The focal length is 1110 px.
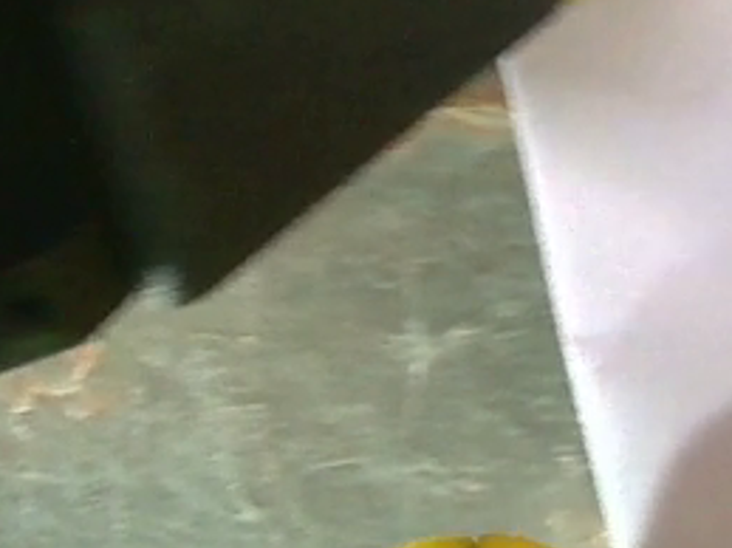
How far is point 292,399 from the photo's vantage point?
0.443ft

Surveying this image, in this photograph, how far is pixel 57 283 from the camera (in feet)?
0.263

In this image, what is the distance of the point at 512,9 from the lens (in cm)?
7.5

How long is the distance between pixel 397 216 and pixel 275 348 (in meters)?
0.025

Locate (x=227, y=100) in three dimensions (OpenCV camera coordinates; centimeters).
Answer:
(-0.9, -1.1, 7.1)

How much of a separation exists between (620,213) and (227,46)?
48 mm

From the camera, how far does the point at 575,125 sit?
106mm

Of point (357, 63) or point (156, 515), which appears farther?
point (156, 515)

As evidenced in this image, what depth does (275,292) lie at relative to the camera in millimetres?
137

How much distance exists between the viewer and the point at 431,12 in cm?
7.3

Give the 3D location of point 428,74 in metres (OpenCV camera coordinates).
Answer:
(0.004, -0.014, 0.075)

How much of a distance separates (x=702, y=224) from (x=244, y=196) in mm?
45

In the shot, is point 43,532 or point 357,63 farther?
point 43,532

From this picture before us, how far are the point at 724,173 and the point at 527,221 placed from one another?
0.071 ft

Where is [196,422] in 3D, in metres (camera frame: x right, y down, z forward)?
(-0.022, 0.019, 0.148)

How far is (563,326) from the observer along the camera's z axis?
0.354 feet

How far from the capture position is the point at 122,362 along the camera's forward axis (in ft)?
0.522

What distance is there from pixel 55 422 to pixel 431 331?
0.075m

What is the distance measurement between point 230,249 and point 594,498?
49 millimetres

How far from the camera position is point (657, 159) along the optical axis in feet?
0.330
